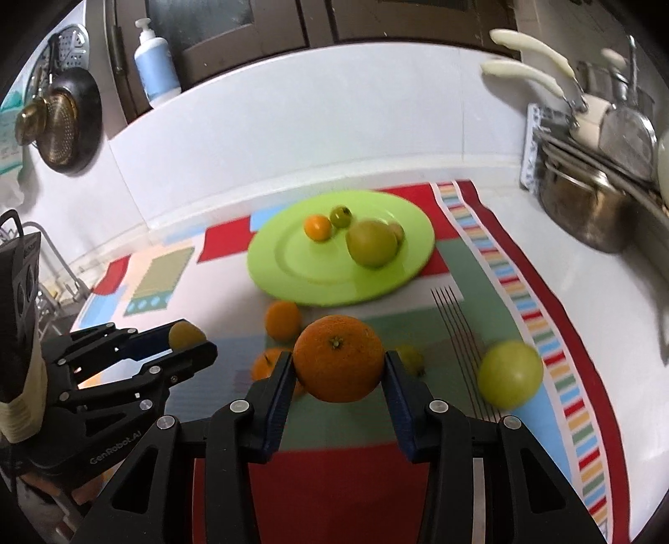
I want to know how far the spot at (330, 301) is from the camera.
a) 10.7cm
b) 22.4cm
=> b)
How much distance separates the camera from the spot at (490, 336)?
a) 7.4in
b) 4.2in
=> a)
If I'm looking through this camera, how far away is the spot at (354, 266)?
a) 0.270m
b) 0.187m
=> a)
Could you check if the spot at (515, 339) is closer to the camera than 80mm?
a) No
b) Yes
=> a)
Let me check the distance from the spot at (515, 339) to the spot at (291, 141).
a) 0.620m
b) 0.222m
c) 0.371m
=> c)
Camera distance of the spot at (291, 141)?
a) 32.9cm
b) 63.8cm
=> a)
